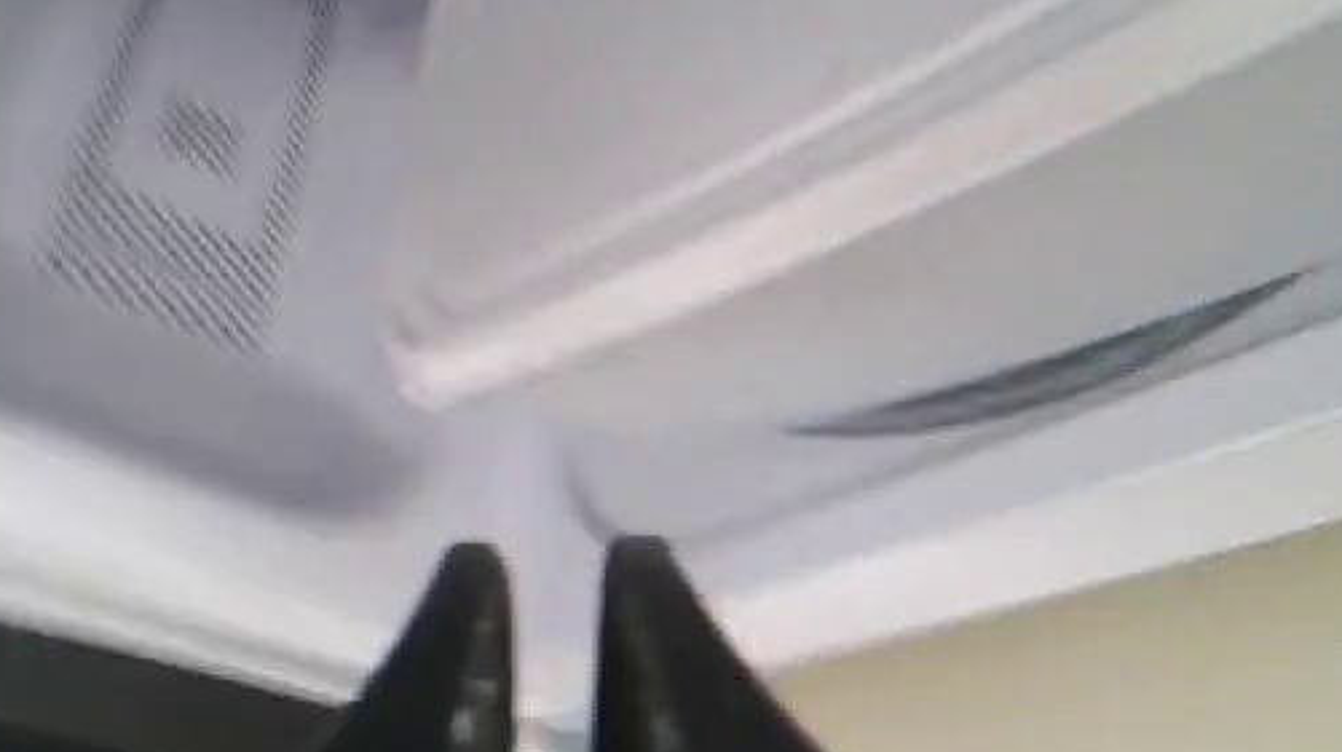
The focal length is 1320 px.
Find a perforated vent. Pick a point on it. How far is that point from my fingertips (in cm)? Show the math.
Where the fingertips would meet: pixel (551, 633), depth ≈ 12.0 cm
Perforated vent: pixel (172, 228), depth ≈ 32.1 cm
Ahead = object depth - fingertip depth = 32.1 - 12.0 = 20.1 cm
Right of the fingertips ≈ -9.3 cm
Down from the fingertips ≈ -4.5 cm
Distance = √(ahead² + right² + down²) = √(20.1² + (-9.3)² + (-4.5)²) = 22.6 cm
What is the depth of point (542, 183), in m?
0.22
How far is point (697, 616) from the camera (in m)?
0.10
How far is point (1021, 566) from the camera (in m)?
0.22
